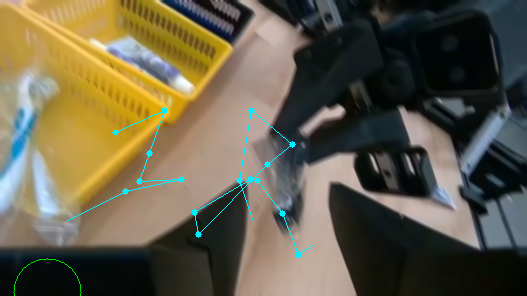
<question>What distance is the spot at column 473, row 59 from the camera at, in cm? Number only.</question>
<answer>13.6</answer>
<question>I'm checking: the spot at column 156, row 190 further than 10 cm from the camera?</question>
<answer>yes</answer>
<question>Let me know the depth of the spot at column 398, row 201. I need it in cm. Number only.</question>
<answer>37.7</answer>
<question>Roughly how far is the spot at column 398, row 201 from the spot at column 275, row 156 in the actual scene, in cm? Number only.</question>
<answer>31.2</answer>
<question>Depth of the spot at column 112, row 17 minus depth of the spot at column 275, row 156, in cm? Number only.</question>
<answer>16.9</answer>
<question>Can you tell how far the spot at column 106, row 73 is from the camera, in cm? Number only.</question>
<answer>21.2</answer>
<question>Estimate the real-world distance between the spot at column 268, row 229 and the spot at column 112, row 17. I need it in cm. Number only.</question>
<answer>29.6</answer>
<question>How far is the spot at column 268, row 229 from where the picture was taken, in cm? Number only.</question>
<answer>26.0</answer>
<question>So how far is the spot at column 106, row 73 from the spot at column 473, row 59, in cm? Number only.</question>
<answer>24.7</answer>
